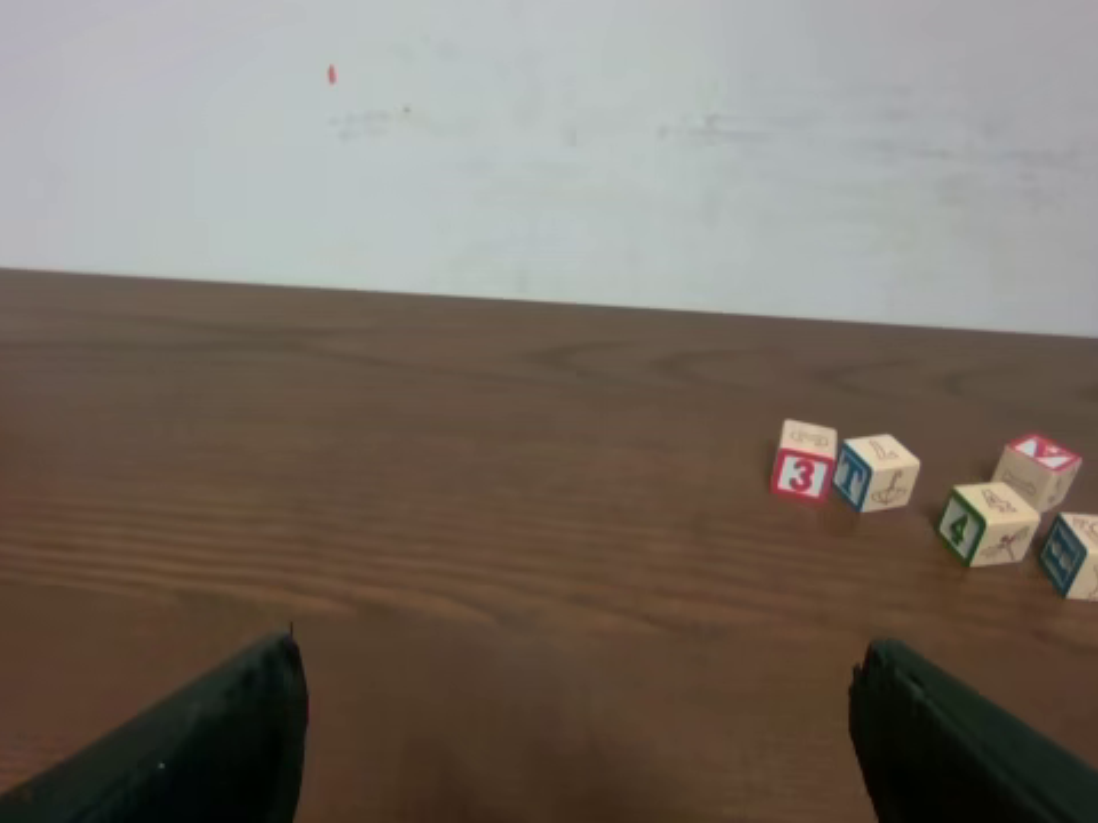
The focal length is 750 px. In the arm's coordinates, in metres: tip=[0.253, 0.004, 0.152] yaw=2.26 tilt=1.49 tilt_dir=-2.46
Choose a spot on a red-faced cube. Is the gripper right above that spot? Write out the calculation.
Red-faced cube: pixel (1041, 469)
Going straight down, the gripper lands: below the image
Offset right in the image ≈ 0.258 m
Offset up in the image ≈ 0.261 m
Image right, in the arm's axes = (cos(yaw), sin(yaw)) = (cos(2.26), sin(2.26)) = (-0.636, 0.772)
Image up, in the arm's axes = (-sin(yaw), cos(yaw)) = (-0.772, -0.636)
Move = offset right * image right + offset up * image up = 0.258 * (-0.636, 0.772) + 0.261 * (-0.772, -0.636) = (-0.366, 0.033) m
Target = tip + move = (0.253, 0.004) + (-0.366, 0.033) = (-0.113, 0.037) m
Length of the move = sqrt((-0.366)^2 + 0.033^2) = 0.367 m
Lined up (within 0.02 m)? 0.367 >= 0.02, so no
